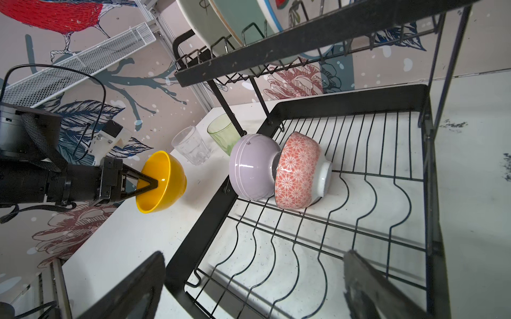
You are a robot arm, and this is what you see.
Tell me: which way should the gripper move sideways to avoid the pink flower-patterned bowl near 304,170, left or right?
left
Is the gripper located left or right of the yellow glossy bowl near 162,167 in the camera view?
right
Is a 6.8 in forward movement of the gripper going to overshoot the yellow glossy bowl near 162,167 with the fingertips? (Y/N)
N
